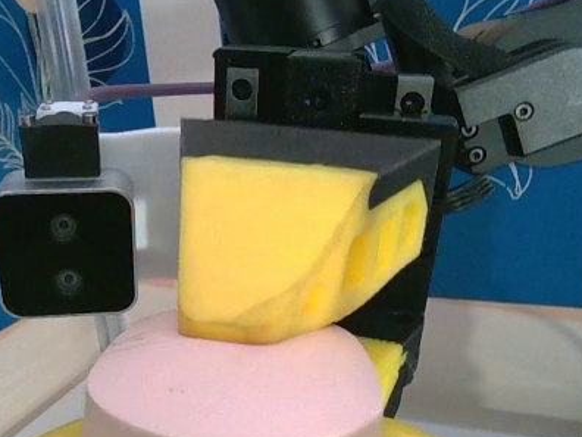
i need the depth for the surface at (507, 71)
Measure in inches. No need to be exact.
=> 8
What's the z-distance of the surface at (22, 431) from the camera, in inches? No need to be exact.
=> 27
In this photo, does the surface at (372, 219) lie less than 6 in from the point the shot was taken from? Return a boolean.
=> True
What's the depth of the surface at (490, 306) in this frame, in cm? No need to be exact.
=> 70
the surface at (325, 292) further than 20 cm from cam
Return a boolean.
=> False
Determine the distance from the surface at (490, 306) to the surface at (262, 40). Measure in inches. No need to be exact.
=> 22
